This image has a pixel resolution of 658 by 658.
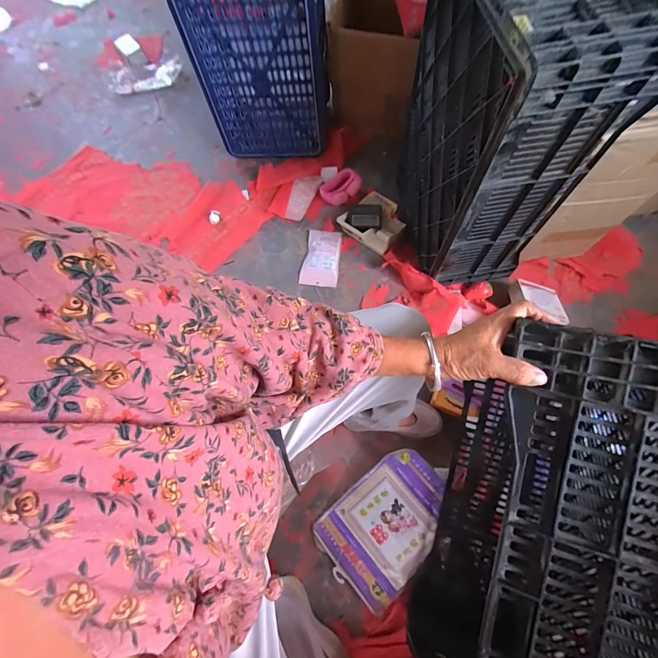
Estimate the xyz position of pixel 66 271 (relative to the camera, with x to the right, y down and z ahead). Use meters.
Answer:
(-0.107, -0.023, 0.137)

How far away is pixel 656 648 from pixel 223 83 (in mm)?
1429

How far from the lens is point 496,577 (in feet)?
1.066

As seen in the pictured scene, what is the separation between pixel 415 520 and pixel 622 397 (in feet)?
1.752

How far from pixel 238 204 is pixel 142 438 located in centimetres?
110.1

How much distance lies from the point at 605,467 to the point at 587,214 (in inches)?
29.35

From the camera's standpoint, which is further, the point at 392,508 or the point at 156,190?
the point at 156,190

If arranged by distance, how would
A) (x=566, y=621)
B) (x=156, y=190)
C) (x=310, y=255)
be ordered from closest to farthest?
(x=566, y=621)
(x=310, y=255)
(x=156, y=190)

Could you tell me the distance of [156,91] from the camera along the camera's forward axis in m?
1.357

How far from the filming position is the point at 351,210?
105.1 cm

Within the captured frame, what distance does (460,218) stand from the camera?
0.693m

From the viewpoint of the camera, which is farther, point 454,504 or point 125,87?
point 125,87

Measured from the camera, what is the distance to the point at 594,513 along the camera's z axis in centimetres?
30.9

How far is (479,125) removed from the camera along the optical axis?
1.892 ft

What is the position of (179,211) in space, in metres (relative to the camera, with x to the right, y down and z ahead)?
(-0.523, -0.409, 1.175)

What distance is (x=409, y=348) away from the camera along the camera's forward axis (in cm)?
34.2

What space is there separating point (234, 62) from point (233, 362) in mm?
1112

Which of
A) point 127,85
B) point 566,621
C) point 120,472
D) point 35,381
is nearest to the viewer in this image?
point 35,381

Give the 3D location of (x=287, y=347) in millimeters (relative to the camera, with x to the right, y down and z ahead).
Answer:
(-38, 17, 305)

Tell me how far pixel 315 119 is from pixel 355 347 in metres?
1.108

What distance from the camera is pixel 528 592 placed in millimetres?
314

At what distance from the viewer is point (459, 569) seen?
2.280ft

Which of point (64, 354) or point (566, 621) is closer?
point (64, 354)
